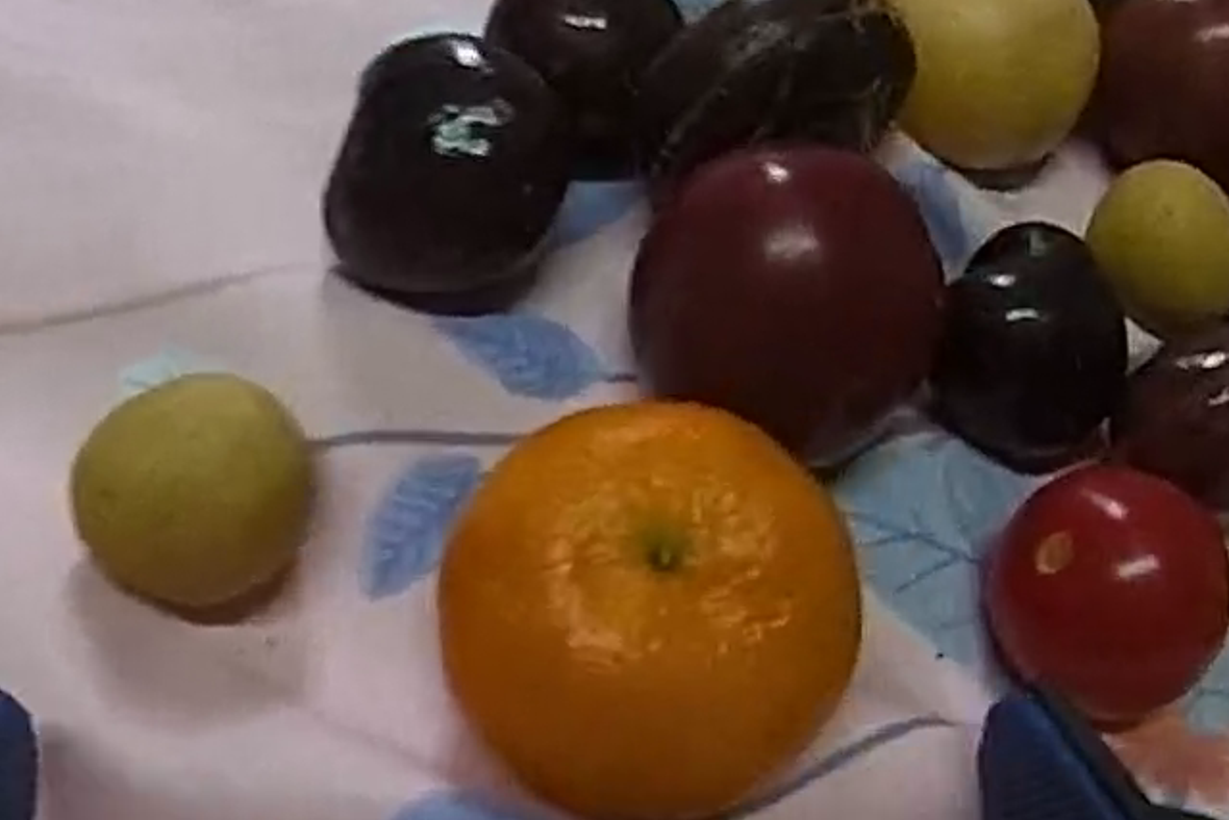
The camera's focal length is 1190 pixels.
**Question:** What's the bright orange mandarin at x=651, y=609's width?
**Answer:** Approximately 0.043 m.

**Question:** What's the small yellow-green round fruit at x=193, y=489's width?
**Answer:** Approximately 0.028 m.

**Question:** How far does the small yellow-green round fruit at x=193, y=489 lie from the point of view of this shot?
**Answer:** Approximately 0.127 m.

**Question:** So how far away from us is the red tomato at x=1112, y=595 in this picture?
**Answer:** Approximately 0.117 m.

